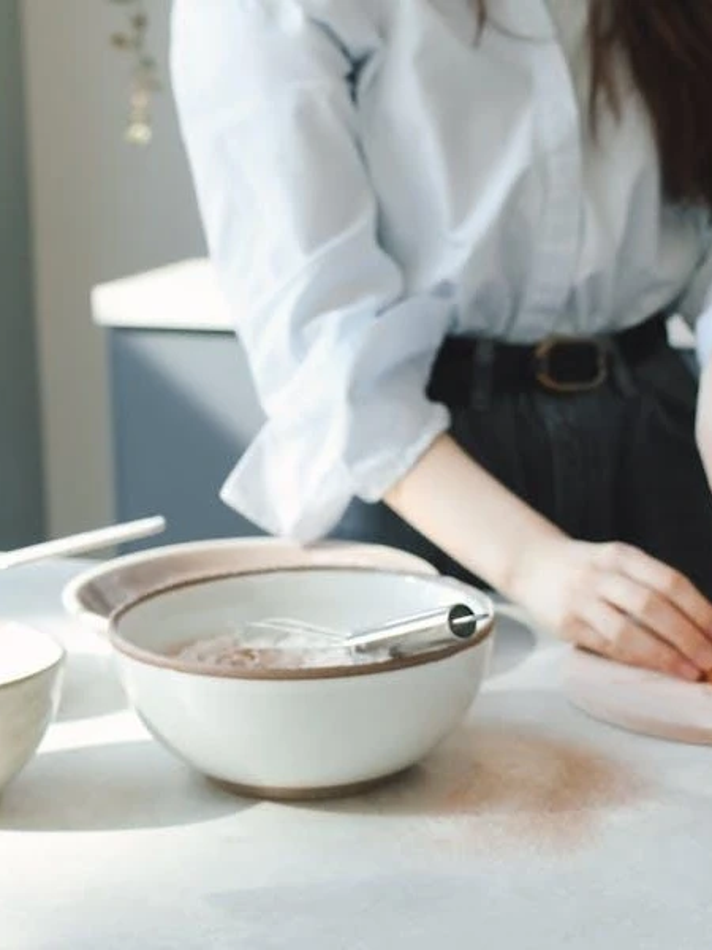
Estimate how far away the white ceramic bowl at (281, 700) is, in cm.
92.1
